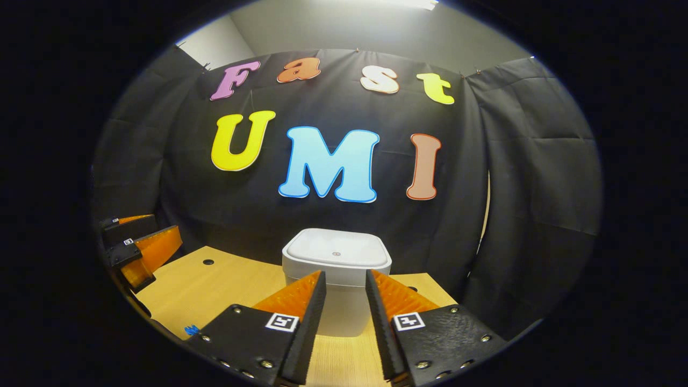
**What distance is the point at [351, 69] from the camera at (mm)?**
600 mm

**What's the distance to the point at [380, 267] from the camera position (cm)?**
26.0 cm

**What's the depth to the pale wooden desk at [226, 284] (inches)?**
16.2 in

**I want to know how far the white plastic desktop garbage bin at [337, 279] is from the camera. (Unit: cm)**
25.4 cm

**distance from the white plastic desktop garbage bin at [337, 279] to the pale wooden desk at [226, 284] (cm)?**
47.2 cm

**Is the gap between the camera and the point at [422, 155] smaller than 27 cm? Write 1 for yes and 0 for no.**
0

